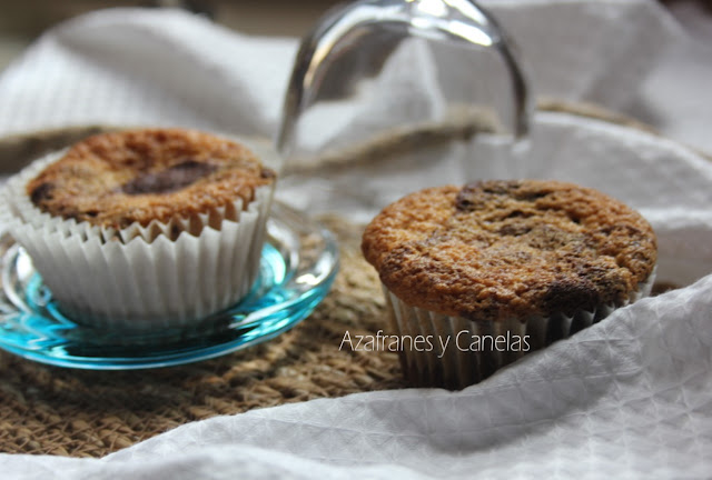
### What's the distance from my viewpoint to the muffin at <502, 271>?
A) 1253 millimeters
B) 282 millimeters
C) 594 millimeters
B

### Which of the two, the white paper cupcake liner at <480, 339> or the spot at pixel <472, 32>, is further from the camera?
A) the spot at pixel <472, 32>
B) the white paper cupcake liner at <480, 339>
A

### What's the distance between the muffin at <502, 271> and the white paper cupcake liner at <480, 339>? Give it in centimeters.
1.7 centimeters

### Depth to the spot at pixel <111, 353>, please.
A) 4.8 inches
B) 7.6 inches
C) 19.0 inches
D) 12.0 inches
D

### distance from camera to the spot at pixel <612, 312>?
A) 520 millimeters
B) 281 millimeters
B

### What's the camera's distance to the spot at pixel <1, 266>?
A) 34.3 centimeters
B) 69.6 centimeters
A

